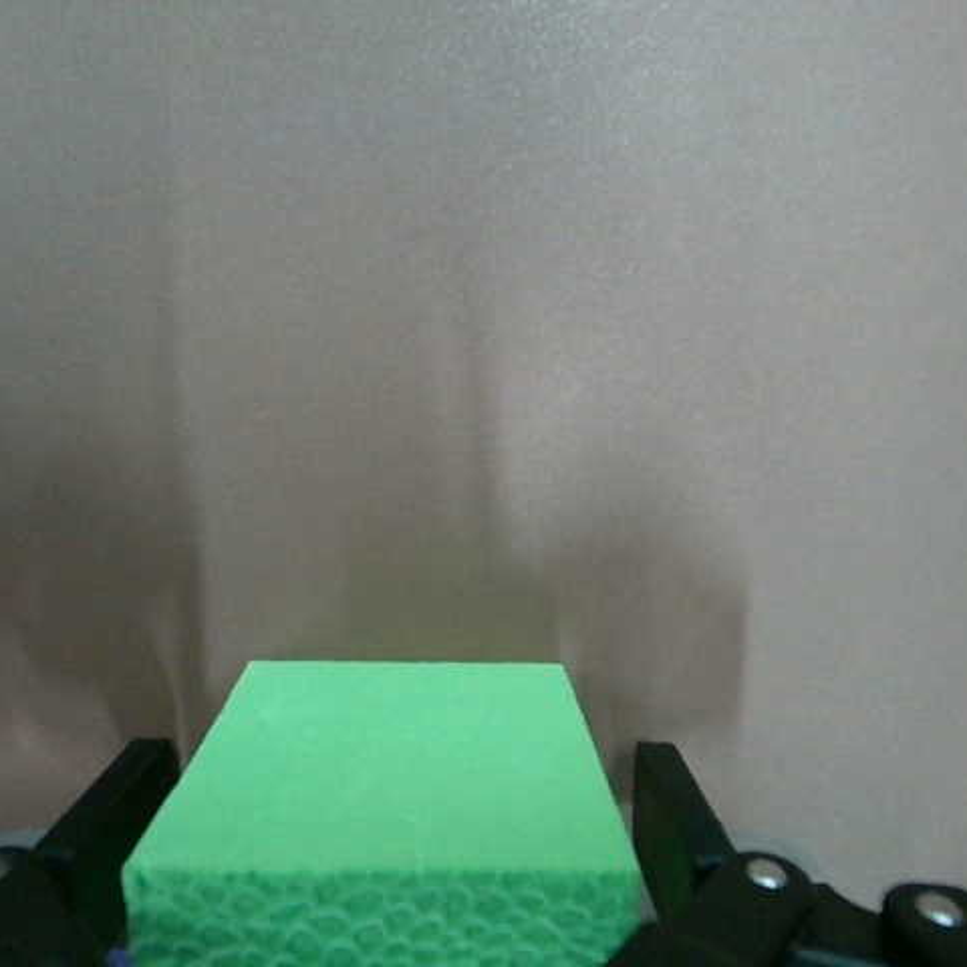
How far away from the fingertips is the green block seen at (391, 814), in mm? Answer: The fingertips are 66 mm from the green block seen at (391, 814).
